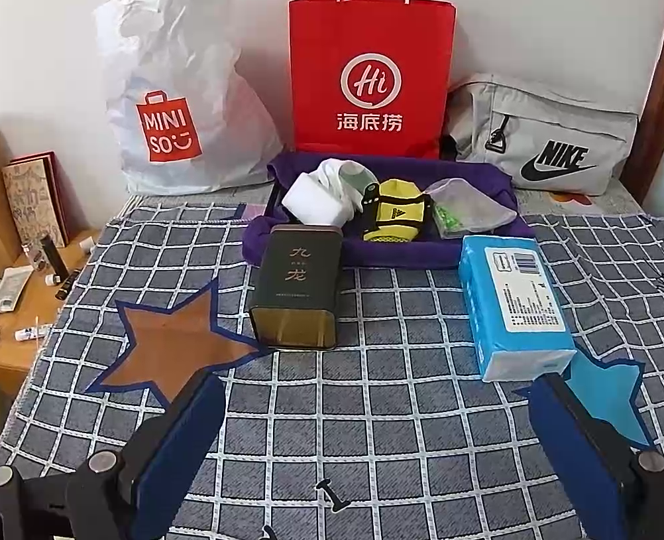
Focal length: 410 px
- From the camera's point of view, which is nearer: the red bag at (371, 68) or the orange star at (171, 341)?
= orange star
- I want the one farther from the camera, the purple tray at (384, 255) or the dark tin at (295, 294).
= purple tray
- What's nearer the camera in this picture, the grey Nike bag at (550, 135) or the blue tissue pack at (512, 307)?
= blue tissue pack
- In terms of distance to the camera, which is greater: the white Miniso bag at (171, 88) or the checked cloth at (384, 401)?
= white Miniso bag
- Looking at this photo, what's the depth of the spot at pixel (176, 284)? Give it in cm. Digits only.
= 46.5
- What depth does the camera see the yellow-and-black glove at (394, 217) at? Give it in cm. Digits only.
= 51.1
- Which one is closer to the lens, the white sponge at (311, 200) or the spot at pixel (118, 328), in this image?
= spot at pixel (118, 328)
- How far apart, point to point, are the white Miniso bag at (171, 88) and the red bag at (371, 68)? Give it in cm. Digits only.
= 27.1
